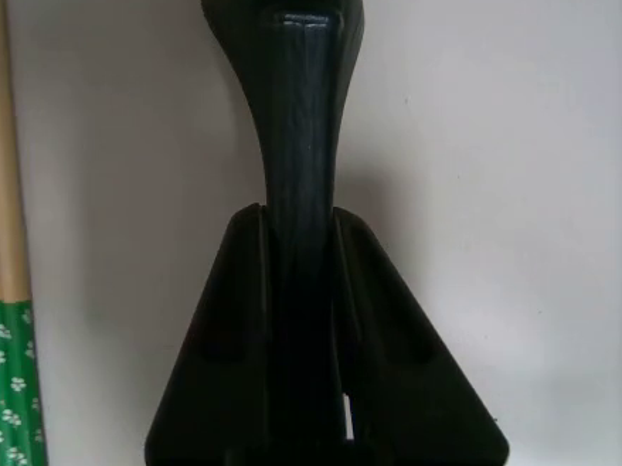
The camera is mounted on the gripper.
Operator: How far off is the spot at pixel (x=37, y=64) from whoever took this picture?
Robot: Roughly 5.5in
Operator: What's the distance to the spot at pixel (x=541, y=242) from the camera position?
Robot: Roughly 6.2in
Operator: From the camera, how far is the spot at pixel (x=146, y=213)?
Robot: Roughly 5.8in
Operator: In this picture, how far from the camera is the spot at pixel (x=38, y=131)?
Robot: Roughly 5.6in
